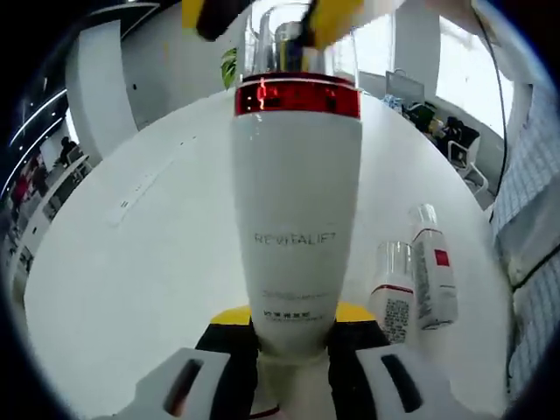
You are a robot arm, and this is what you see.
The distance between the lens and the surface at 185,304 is 124 millimeters.
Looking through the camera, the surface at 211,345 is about 61 millimeters away.
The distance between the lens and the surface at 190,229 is 179 millimeters.
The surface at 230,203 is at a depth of 204 millimeters.
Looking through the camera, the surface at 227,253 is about 159 millimeters away.
